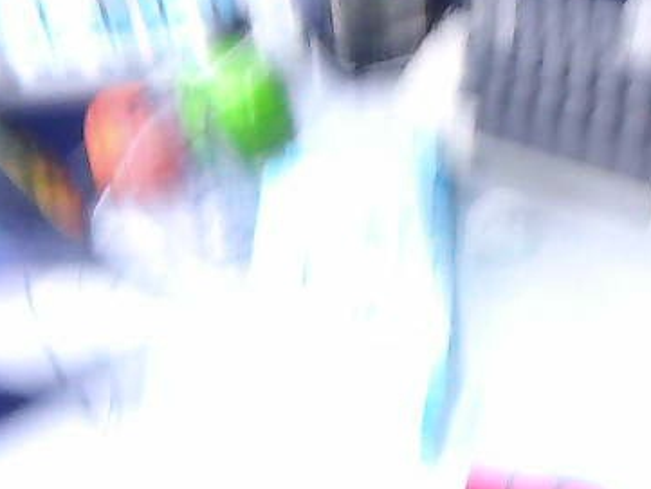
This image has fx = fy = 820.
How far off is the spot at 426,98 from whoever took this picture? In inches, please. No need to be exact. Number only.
21
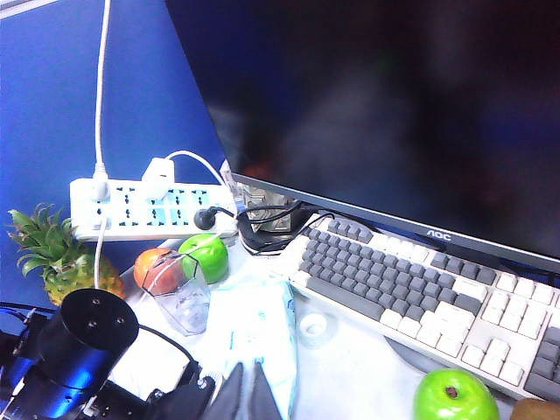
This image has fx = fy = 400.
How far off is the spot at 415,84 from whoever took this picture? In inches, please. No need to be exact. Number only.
12
